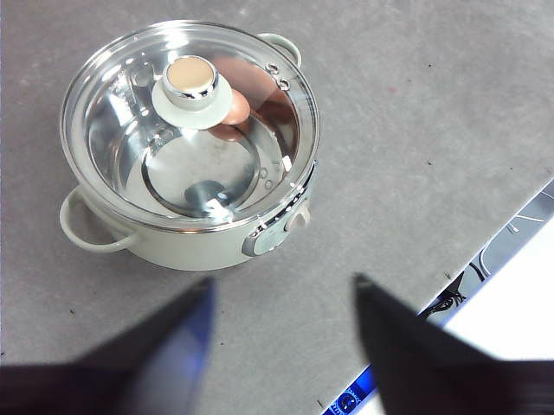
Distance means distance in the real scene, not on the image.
The segment joining the point at (320,182) and the point at (235,264) has a length of seventeen centimetres.
In this image, the depth of the point at (334,222) is roughly fifty centimetres.
Measured from the camera, the point at (138,319) is forty-three centimetres away.
